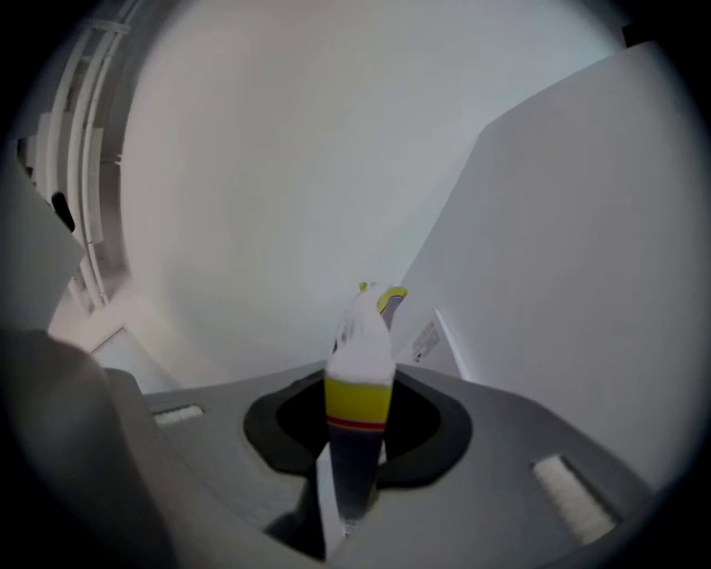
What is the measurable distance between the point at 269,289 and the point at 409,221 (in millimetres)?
415

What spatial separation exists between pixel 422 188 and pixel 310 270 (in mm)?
360

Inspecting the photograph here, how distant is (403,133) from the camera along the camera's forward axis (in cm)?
35.6

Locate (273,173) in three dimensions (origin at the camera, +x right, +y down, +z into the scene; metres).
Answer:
(-0.226, -0.287, 0.377)

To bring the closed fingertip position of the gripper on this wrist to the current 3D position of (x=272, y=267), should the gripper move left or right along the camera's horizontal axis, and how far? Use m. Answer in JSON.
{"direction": "left", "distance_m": 0.224}

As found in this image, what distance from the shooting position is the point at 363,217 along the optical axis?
0.400 metres

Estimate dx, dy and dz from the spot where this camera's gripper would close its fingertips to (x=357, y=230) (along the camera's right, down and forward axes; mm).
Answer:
(4, -179, 300)

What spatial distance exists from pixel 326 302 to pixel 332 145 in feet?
1.373

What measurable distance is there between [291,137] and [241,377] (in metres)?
0.792

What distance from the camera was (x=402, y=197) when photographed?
39.0cm

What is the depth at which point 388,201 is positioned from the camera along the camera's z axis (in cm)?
39.3

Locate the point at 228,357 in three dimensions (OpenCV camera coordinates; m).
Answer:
(-0.461, 0.269, 0.478)

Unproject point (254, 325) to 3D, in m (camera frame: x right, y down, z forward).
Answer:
(-0.313, 0.133, 0.454)

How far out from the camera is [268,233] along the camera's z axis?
1.337 ft

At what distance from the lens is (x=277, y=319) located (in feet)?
1.477

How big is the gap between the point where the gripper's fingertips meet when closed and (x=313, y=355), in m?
0.419

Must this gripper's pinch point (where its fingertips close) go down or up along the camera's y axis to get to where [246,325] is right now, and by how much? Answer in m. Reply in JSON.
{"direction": "down", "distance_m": 0.082}

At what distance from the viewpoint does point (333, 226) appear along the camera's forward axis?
1.328 ft

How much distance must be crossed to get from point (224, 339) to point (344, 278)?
46.8cm

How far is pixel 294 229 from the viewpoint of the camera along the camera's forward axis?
406 mm

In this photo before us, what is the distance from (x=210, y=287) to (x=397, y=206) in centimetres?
60.7

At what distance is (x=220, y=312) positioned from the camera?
450mm
